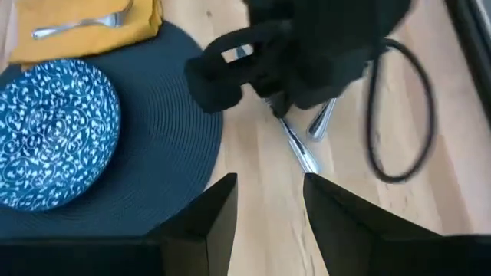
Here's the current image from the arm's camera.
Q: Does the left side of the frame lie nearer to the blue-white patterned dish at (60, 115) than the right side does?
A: Yes
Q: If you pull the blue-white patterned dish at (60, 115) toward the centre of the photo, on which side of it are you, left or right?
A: Right
